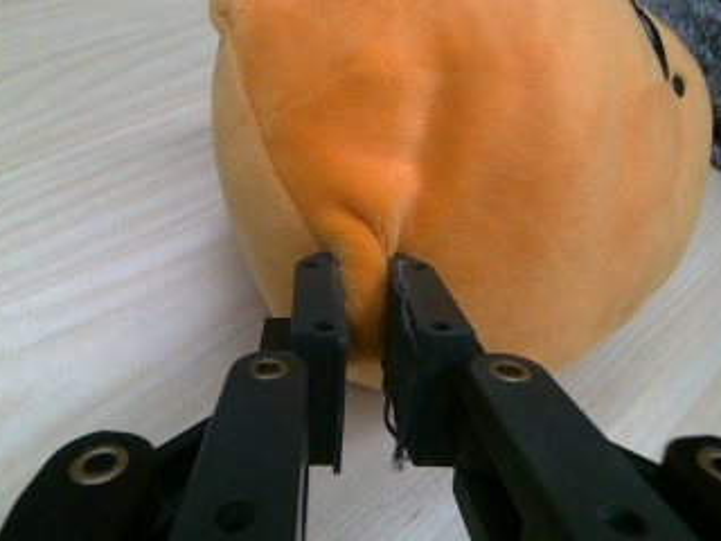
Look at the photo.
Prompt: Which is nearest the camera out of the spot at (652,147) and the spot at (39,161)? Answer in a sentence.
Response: The spot at (652,147) is in front.

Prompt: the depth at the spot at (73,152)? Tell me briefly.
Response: 17.9 cm.

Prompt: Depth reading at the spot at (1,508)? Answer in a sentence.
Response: It's roughly 12.0 cm from the lens.

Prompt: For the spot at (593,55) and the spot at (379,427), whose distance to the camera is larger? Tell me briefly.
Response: Probably the spot at (379,427).

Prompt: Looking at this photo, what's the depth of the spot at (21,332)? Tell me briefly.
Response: 14.2 cm or so.

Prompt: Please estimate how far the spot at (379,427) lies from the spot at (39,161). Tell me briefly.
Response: 15.7 cm

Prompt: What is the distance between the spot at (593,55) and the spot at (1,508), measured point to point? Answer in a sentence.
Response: It's about 19.0 cm.

